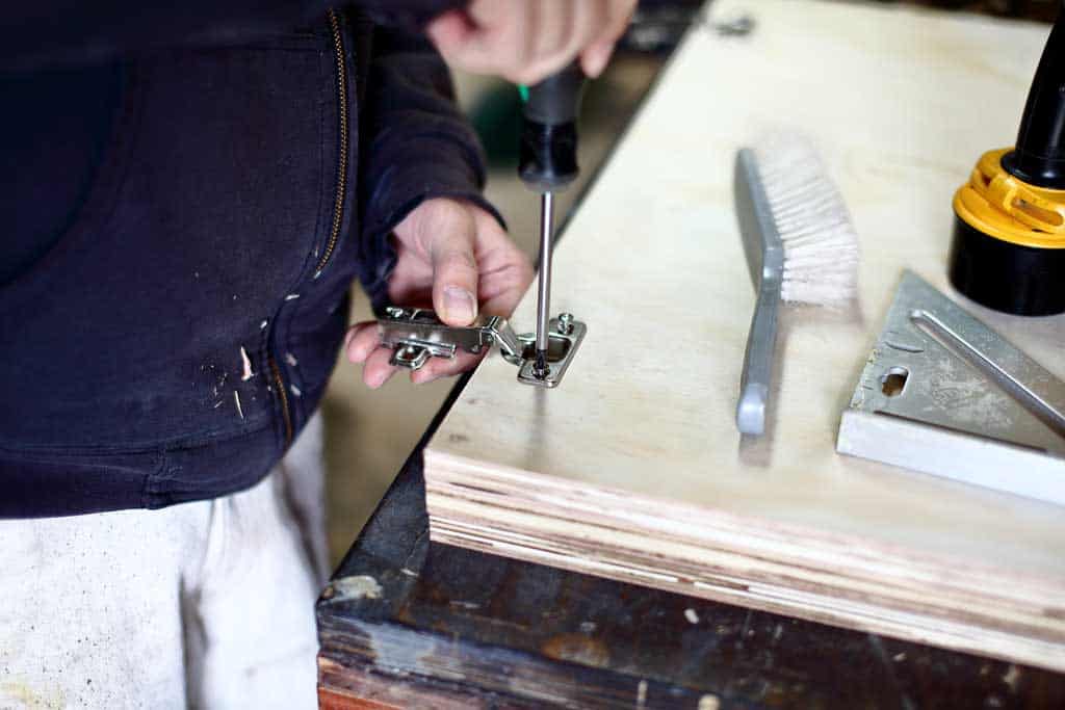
* **camera range to the zipper seen at [337, 195]:** 39.0 inches
* **the metal shaft of screwdriver distance from lens:** 36.5 inches
* **the spot at pixel [406, 77] distance to camera:** 45.6 inches
* **estimated depth of the spot at pixel [802, 344]:** 38.0 inches
* **the spot at pixel [834, 274] distance from viewpoint:** 39.5 inches
* **depth reading for the spot at pixel [139, 268]:** 35.4 inches
